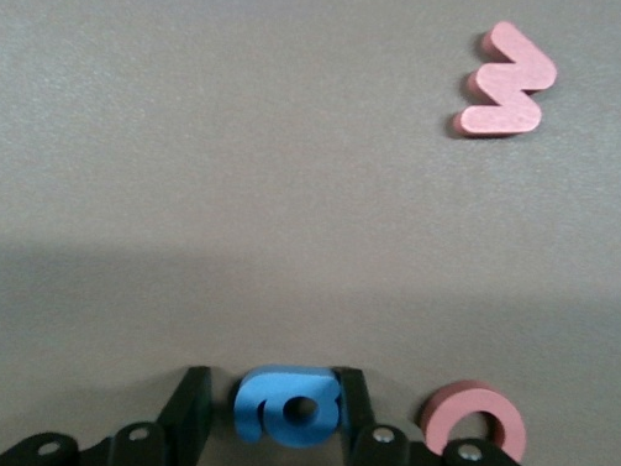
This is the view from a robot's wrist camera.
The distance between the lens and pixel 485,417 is 158 mm.
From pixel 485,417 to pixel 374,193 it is 82 mm.
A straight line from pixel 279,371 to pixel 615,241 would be 118 mm long.
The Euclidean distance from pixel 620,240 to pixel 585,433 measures 66 mm.
